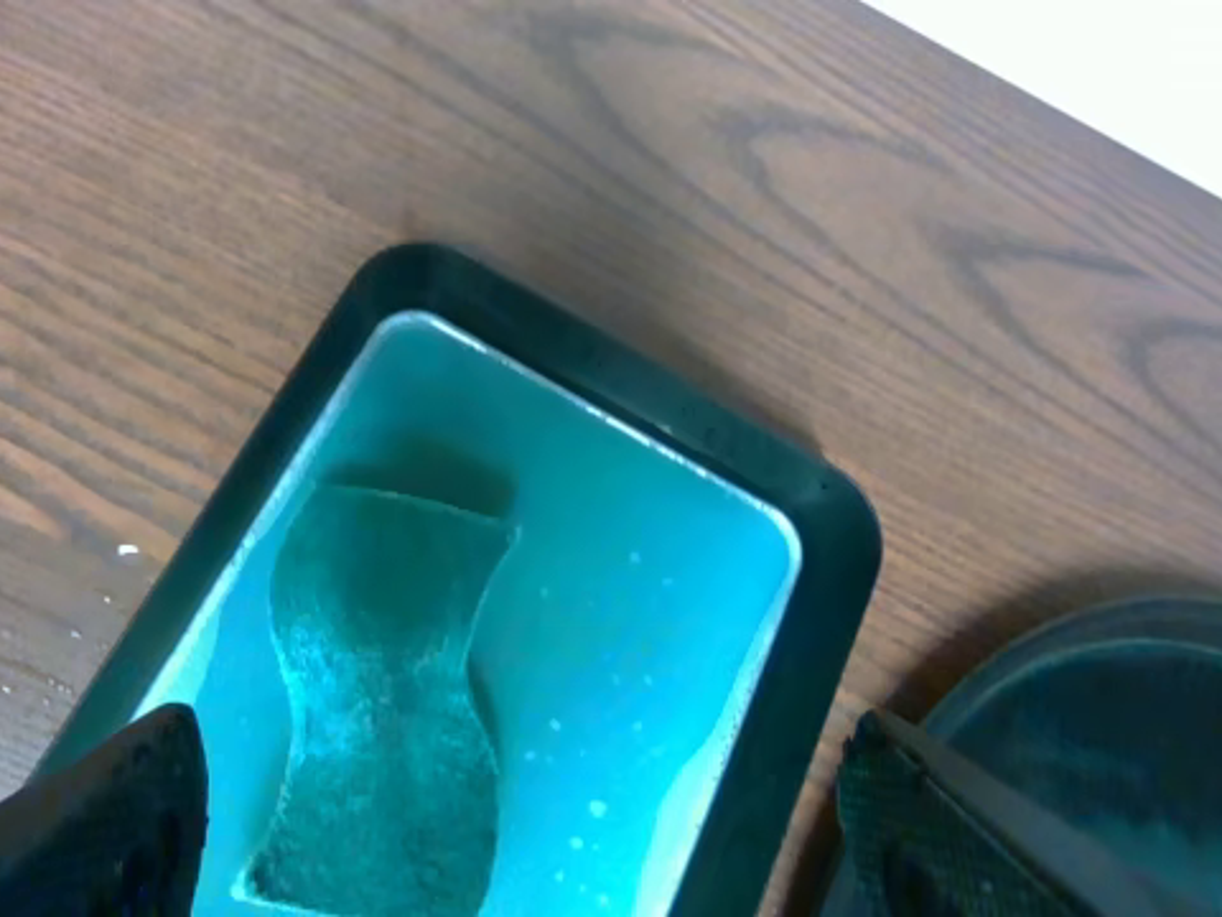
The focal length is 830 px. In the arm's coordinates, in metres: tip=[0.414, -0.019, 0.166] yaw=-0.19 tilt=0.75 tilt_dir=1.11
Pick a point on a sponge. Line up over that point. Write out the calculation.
Sponge: pixel (380, 844)
Going straight down, the gripper lands at: (396, 711)
Offset right in the image ~ -0.003 m
Offset up in the image ~ -0.034 m
Image right, in the arm's axes = (cos(yaw), sin(yaw)) = (cos(-0.19), sin(-0.19)) = (0.982, -0.189)
Image up, in the arm's axes = (-sin(yaw), cos(yaw)) = (0.189, 0.982)
Move = offset right * image right + offset up * image up = -0.003 * (0.982, -0.189) + (-0.034) * (0.189, 0.982) = (-0.009, -0.033) m
Goal = tip + move = (0.414, -0.019) + (-0.009, -0.033) = (0.405, -0.052) m
Length of the move = sqrt((-0.009)**2 + (-0.033)**2) = 0.034 m
Already lined up (within 0.02 m)? 0.034 >= 0.02, so no
